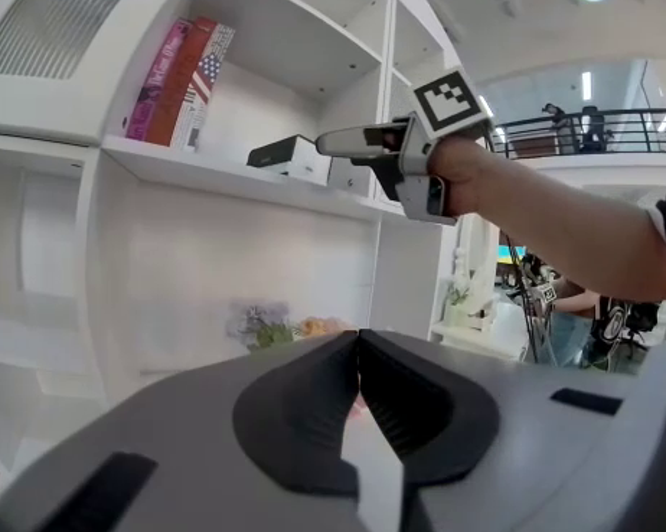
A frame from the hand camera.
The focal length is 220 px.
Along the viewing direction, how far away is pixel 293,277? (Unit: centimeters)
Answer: The depth is 60.4 centimeters.
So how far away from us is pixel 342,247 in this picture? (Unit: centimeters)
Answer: 68.3 centimeters or so.
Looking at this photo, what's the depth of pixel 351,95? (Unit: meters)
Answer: It's roughly 0.418 meters from the lens.
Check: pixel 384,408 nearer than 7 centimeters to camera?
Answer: No.
